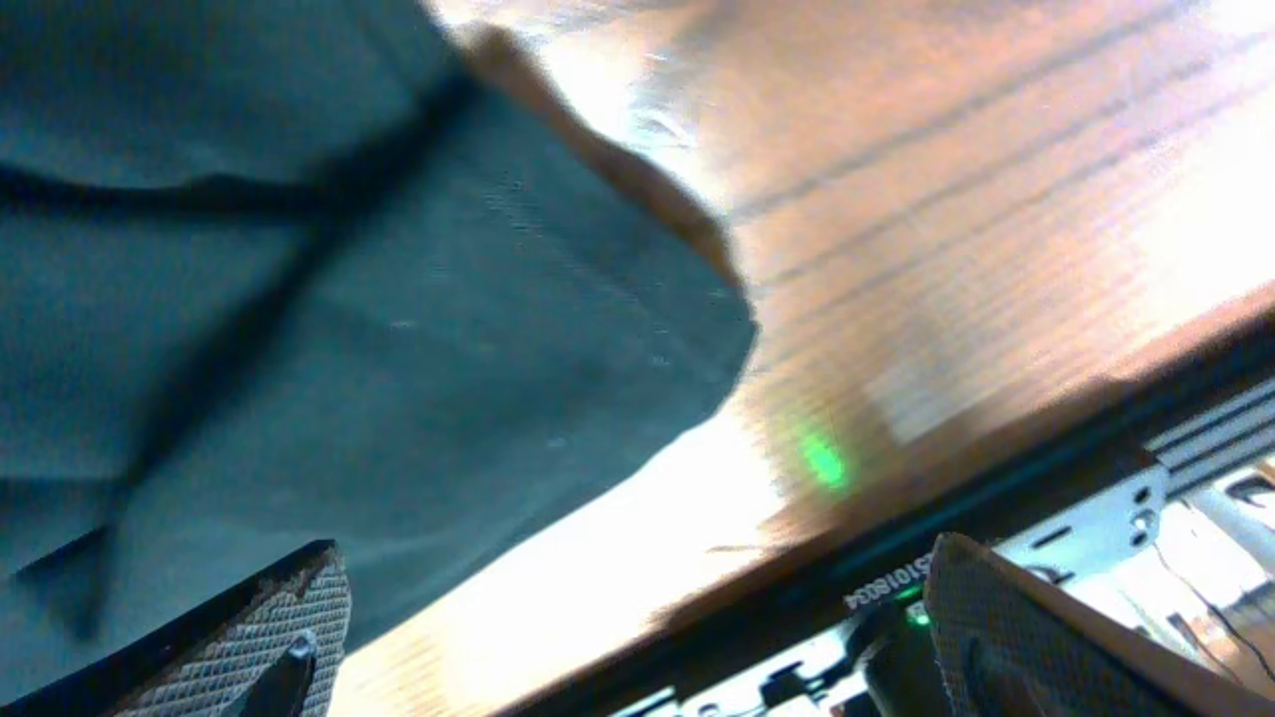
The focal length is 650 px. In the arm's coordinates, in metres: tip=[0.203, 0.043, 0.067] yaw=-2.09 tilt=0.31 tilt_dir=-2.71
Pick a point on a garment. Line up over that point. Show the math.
Garment: at (365, 339)
Where the gripper would land: (556, 339)
Offset right in the picture: about -0.041 m
Offset up in the picture: about 0.007 m
Picture right, in the arm's axes = (cos(yaw), sin(yaw)) = (cos(-2.09), sin(-2.09)) = (-0.496, -0.868)
Picture up, in the arm's axes = (-sin(yaw), cos(yaw)) = (0.868, -0.496)
Move = offset right * picture right + offset up * picture up = -0.041 * (-0.496, -0.868) + 0.007 * (0.868, -0.496) = (0.026, 0.032) m
New position = tip + move = (0.203, 0.043) + (0.026, 0.032) = (0.229, 0.075) m
Distance to move = sqrt(0.026^2 + 0.032^2) = 0.041 m
Lined up before moving (within 0.02 m)? 0.041 >= 0.02, so no
